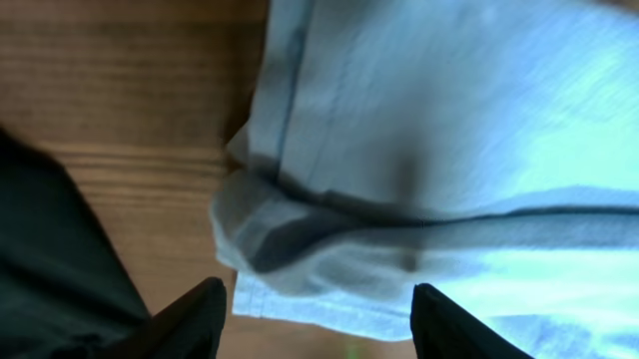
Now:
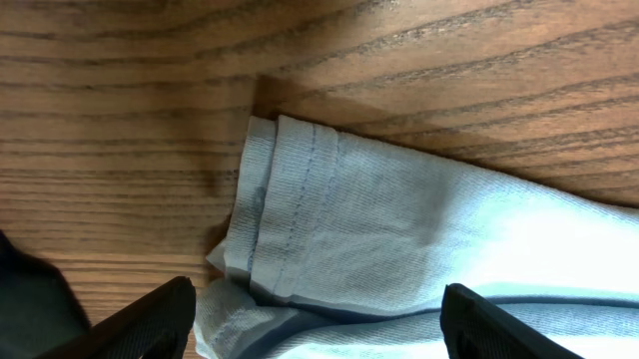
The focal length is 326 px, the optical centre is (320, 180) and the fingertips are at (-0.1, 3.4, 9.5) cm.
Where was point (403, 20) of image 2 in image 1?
out of view
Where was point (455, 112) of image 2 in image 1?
out of view
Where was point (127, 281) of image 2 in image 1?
[138, 181]
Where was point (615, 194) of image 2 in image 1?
out of view
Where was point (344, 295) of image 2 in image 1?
[391, 192]
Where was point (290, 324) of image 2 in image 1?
[323, 224]
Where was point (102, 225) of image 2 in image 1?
[103, 107]
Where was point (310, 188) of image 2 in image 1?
[366, 26]
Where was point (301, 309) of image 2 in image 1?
[335, 209]
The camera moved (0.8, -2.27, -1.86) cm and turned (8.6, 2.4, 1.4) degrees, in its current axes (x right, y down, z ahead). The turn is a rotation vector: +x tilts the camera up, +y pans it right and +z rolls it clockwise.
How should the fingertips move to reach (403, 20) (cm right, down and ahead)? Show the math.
Match in image 1: out of view, so can't triangulate
Depth ≈ 7.6 cm
Right of the camera = (x − centre x) × depth ÷ focal length = (403 − 320) × 7.6 ÷ 326 = 1.9 cm
Down from the camera = (y − centre y) × depth ÷ focal length = (20 − 180) × 7.6 ÷ 326 = -3.7 cm
Offset = (right, down, depth) − fingertips = (1.9, -3.7, 7.6) − (-0.1, 3.4, 9.5) = (2.0, -7.1, -1.9) cm
If I closed now, would that point be between the fingertips? no
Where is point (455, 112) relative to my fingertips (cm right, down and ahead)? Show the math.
Match in image 1: out of view, so can't triangulate
Depth ≈ 9.0 cm
Right of the camera = (x − centre x) × depth ÷ focal length = (455 − 320) × 9.0 ÷ 326 = 3.7 cm
Down from the camera = (y − centre y) × depth ÷ focal length = (112 − 180) × 9.0 ÷ 326 = -1.9 cm
Offset = (right, down, depth) − fingertips = (3.7, -1.9, 9.0) − (-0.1, 3.4, 9.5) = (3.8, -5.3, -0.5) cm
If I closed now, would that point be between the fingertips? no
